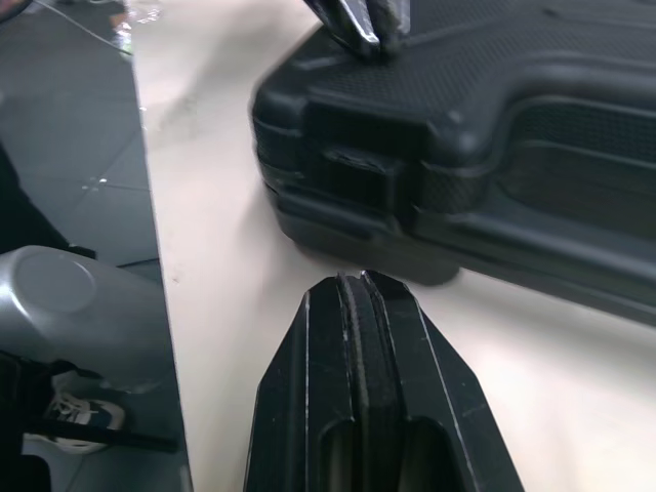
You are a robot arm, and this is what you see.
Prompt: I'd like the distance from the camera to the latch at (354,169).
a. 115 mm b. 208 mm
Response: a. 115 mm

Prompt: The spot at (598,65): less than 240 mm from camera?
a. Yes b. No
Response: a. Yes

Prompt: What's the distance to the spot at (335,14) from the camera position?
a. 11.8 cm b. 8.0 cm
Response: a. 11.8 cm

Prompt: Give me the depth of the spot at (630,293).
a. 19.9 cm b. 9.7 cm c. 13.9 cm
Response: b. 9.7 cm

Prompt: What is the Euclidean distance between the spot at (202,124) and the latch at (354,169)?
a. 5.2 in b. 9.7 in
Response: a. 5.2 in

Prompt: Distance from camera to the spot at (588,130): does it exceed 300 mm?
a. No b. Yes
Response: a. No

